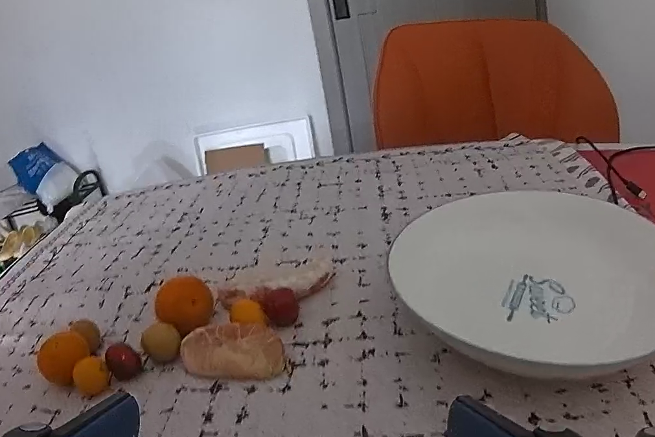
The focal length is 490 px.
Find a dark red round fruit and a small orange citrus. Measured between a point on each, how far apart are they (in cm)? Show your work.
Dark red round fruit: pixel (278, 303), depth ≈ 31.5 cm
Small orange citrus: pixel (181, 300), depth ≈ 32.6 cm
Difference across the image ≈ 6.7 cm
Depth difference = 32.6 - 31.5 = 1.1 cm
Straight-line distance = √(difference across the image² + depth difference²) = √(6.7² + 1.1²) = 6.8 cm
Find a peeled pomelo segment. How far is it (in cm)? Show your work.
Position in the image: (232, 350)
Edges: (232, 323), (232, 379)
Span in pixels = 379 - 323 = 56 px
Real span ≈ 3.5 cm
Distance from the camera = focal length × real span / span in pixels = 490 × 3.5 / 56 = 30.6 cm
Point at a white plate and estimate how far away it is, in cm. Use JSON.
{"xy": [534, 283], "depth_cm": 29.9}
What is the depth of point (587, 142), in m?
0.499
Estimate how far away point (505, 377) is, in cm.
24.1
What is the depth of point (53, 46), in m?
1.666
